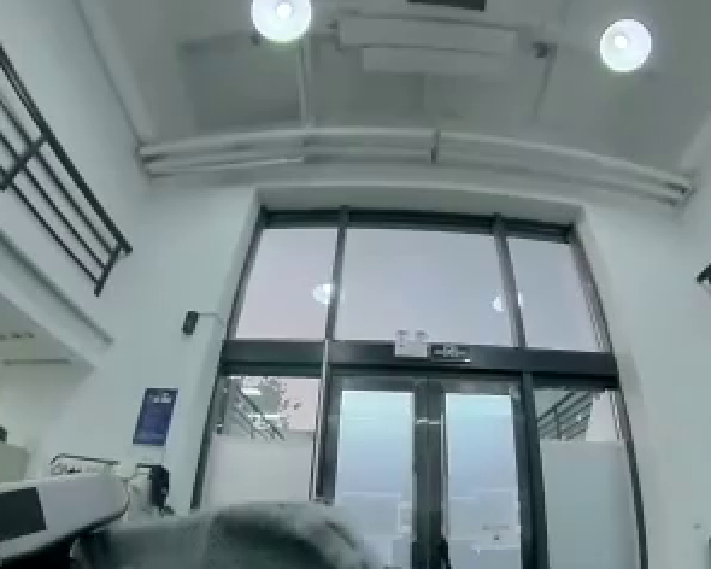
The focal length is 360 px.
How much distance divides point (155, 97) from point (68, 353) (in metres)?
2.950

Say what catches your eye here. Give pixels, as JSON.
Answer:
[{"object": "grey fabric", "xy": [244, 553]}]

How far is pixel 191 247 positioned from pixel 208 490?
2.200m

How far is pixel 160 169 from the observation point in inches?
150.93

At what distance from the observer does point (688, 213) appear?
3542mm

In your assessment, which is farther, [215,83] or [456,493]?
[215,83]

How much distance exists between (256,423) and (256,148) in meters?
2.739

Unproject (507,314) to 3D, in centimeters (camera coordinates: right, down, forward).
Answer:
(139.8, 23.6, 323.1)

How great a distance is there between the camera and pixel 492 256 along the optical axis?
3693 mm

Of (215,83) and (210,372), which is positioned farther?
(215,83)

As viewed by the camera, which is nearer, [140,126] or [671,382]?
[671,382]

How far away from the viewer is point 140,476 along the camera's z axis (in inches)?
73.57

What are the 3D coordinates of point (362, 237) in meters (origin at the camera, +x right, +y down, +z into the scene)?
(0.073, -0.486, 3.851)

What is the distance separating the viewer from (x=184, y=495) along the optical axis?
2146 millimetres

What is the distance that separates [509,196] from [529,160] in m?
0.444

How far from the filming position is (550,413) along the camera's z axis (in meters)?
2.627

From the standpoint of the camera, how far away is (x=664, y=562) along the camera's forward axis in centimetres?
161.2

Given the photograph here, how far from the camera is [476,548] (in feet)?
6.504
